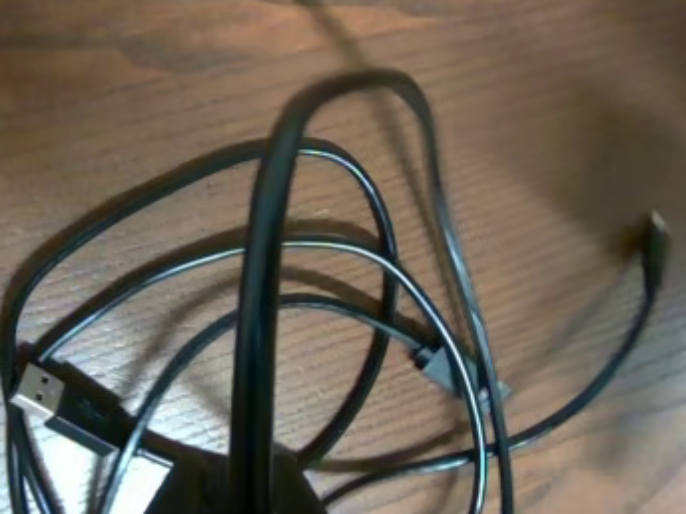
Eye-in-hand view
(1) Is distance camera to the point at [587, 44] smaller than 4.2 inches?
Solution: nope
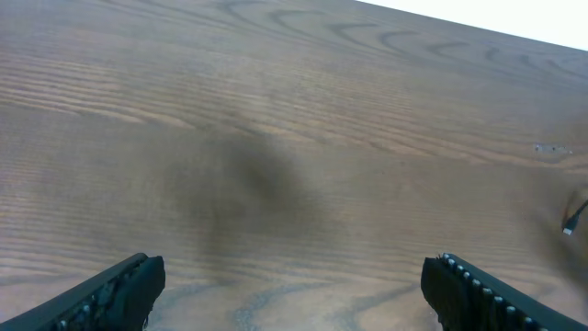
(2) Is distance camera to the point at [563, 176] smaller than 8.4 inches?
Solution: nope
